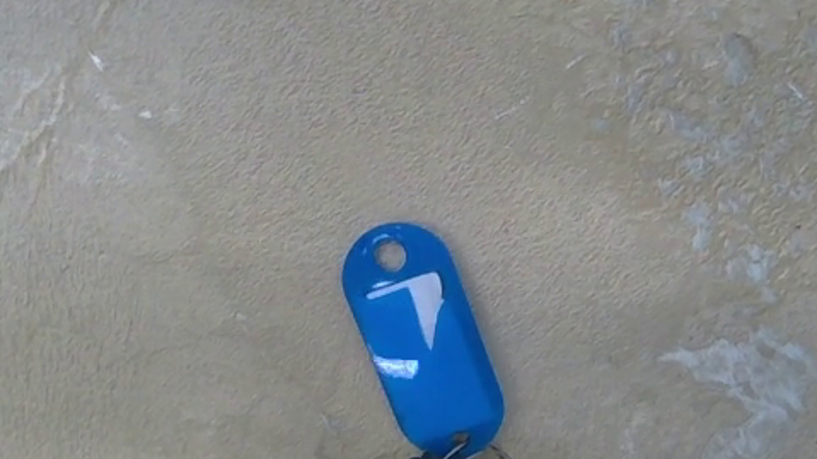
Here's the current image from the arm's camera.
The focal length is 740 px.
Input: How wide must the gripper open to fit around the blue tag at column 406, row 301?
A: 10 millimetres
B: 21 millimetres
Output: B
Input: Determine the length of the blue tag at column 406, row 301.
A: 50 millimetres
B: 497 millimetres
C: 230 millimetres
D: 107 millimetres
Output: A
Input: distance camera the blue tag at column 406, row 301
A: 96 millimetres
B: 142 millimetres
Output: B
